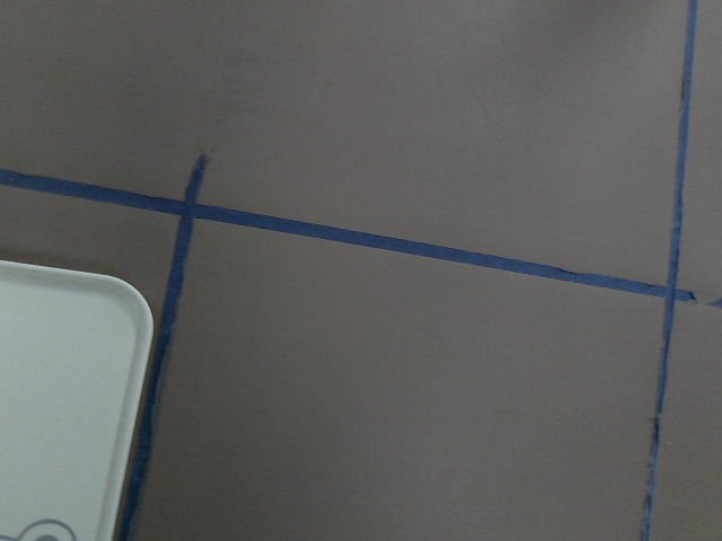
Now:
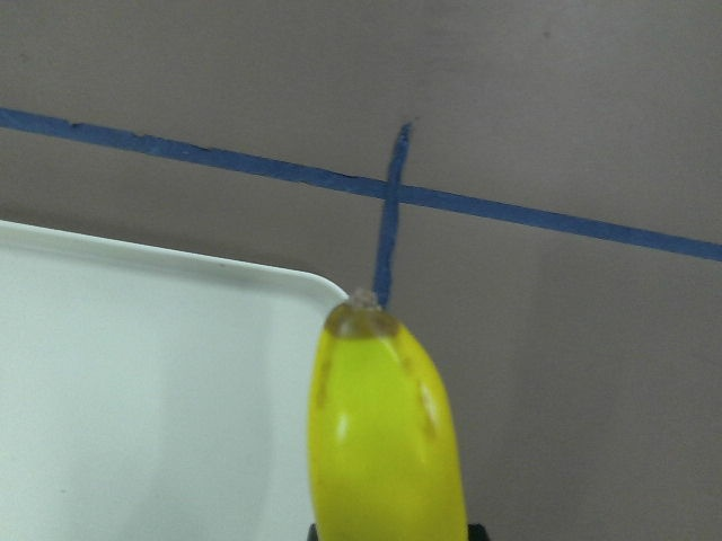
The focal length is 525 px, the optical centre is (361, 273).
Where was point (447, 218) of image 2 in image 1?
[234, 231]
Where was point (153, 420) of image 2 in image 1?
out of view
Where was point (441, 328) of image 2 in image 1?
[225, 319]
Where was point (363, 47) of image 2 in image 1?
[167, 90]
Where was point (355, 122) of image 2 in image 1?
[158, 152]
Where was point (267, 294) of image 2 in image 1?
[75, 291]
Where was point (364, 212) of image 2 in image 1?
[163, 226]
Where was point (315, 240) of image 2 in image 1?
[119, 248]
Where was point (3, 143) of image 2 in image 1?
out of view
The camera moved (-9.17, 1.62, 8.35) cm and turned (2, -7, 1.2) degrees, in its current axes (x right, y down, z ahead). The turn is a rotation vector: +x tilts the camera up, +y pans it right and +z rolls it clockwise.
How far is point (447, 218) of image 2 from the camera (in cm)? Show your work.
Match in image 1: (234, 231)
Lens distortion: small
Without the rotation = (234, 231) rotated by (-2, 7, -1.2) degrees = (300, 252)
Parallax in x = 300 − 447 = -147 px
Pixels from centre = 300 − 361 = -61 px
Depth = (focal length × move right − pixels from centre × move ahead) ÷ parallax = (525 × (-9.17) − (-61) × 8.35) ÷ (-147) = (-4814.25 − (-509.35)) ÷ (-147) = -4304.9 ÷ (-147) = 29.3 cm
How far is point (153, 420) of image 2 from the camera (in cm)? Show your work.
Match in image 1: out of view, so can't triangulate
Estimated depth ≈ 25.7 cm
